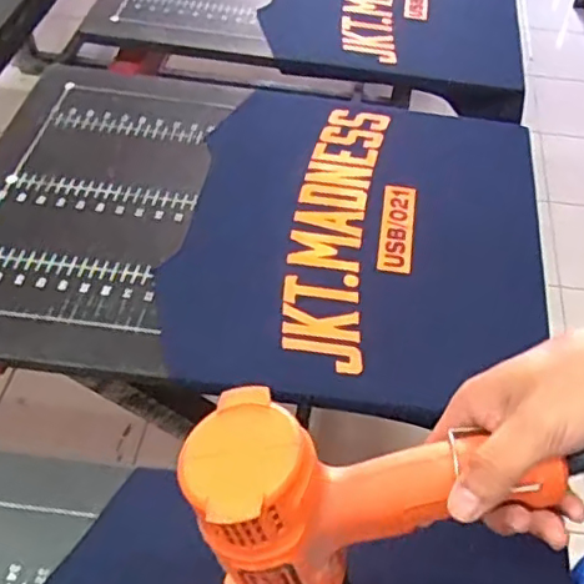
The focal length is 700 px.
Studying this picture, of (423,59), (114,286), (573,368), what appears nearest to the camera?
(573,368)

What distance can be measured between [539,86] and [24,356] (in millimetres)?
2158

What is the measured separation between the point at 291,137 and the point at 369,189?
122 mm

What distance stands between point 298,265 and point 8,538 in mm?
330

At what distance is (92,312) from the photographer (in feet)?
2.219

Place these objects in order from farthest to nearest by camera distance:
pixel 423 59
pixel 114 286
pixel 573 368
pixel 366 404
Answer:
pixel 423 59 > pixel 114 286 > pixel 366 404 > pixel 573 368

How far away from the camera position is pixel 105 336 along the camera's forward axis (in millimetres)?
663

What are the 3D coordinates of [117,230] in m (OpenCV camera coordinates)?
(-0.175, -0.065, 0.737)

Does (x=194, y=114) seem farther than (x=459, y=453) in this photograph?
Yes

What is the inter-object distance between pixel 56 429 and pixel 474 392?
1.337 metres

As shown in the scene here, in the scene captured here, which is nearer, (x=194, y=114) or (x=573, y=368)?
(x=573, y=368)

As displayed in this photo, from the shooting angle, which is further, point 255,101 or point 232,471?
point 255,101

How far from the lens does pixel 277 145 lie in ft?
2.700

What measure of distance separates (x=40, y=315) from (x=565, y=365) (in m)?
0.495

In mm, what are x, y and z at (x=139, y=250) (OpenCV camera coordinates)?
(-151, -44, 728)

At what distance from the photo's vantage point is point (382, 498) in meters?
0.362

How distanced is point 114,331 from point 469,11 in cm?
71.1

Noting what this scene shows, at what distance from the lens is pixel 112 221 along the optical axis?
2.439ft

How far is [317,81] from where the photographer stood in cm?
91.1

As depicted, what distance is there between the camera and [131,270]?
70.5 cm

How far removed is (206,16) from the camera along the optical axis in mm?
991

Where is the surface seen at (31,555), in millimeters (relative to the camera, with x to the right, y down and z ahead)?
(-183, 186, 555)

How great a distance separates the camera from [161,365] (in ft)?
2.106
